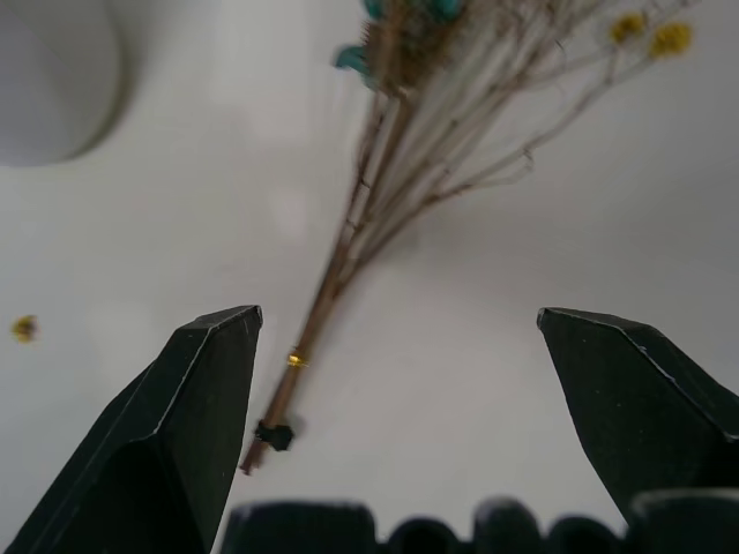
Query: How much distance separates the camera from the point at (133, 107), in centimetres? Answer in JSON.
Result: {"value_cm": 19.8}
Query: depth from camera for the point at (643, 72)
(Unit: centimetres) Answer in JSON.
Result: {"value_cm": 17.0}
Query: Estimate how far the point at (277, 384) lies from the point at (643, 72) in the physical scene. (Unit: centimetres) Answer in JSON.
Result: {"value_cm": 18.8}
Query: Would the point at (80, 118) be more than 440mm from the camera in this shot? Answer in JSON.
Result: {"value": false}
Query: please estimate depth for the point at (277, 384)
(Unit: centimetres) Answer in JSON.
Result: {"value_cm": 18.9}
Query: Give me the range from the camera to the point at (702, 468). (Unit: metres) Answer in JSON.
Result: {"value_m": 0.061}
